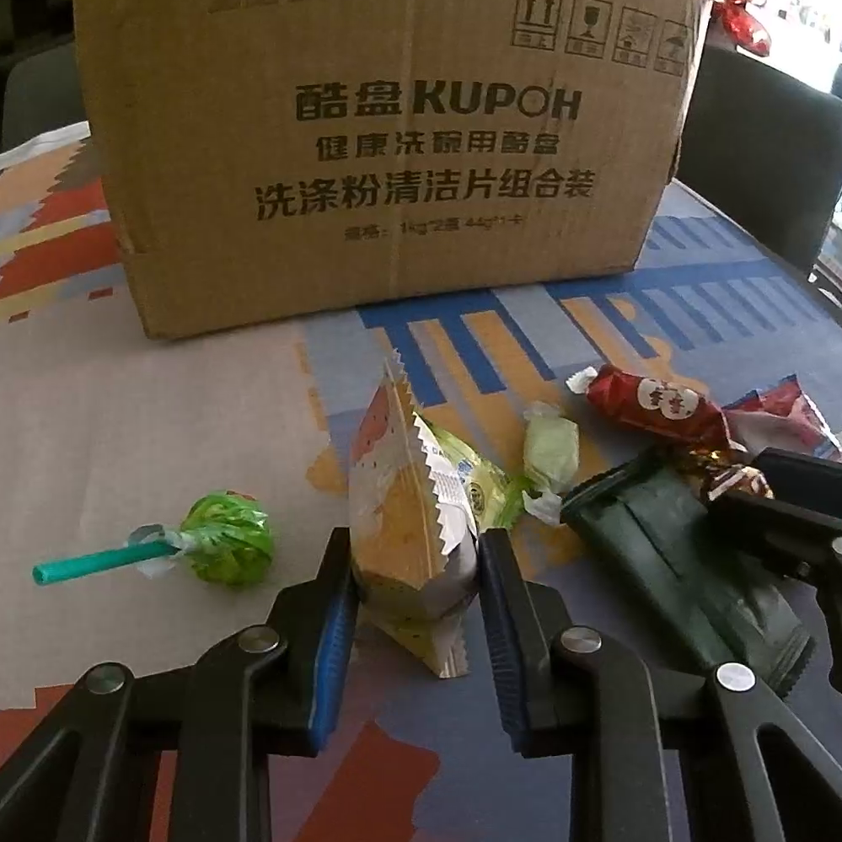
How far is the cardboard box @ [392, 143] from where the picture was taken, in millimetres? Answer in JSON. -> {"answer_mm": 157}
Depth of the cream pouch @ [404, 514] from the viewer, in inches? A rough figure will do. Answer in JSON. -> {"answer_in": 4}
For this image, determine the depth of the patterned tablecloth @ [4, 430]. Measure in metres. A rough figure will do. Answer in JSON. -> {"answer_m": 0.16}
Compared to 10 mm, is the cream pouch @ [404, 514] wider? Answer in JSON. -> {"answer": true}
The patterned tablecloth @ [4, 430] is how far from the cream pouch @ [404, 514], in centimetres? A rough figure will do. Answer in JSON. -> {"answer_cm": 17}
